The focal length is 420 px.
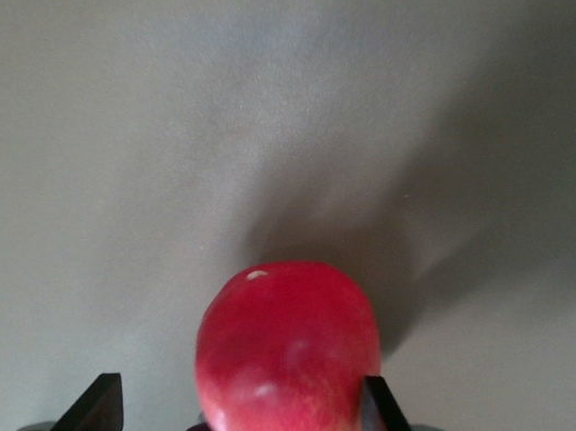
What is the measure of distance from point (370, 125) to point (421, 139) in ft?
0.065

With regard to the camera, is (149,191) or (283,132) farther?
(149,191)

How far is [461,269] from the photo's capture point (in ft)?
0.578

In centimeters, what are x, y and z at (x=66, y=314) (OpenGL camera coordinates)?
(-13.1, -5.8, -24.0)

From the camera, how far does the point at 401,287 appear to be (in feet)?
0.608

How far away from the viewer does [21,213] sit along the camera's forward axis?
0.727 ft

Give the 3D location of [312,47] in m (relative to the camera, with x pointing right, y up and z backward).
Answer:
(0.009, 0.063, -0.159)

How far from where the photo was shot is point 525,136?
0.505ft

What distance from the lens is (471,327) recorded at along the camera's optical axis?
0.184 metres

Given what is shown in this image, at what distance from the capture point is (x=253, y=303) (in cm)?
14.3

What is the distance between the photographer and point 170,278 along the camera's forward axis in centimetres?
21.3

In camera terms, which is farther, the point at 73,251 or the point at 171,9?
the point at 73,251

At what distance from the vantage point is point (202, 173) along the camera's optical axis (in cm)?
18.8

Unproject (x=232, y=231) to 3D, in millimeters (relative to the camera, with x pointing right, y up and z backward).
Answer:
(-26, -8, -195)

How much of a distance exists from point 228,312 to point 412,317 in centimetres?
8.9

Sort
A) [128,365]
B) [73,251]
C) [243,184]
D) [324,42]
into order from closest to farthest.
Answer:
1. [324,42]
2. [243,184]
3. [73,251]
4. [128,365]

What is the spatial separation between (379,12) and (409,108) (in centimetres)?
3.5

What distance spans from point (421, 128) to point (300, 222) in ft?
0.204

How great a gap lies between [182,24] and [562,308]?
191mm

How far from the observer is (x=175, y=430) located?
0.253 m

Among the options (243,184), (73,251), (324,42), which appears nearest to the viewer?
(324,42)

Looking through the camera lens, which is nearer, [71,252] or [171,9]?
[171,9]

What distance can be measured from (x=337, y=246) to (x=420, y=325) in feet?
0.171
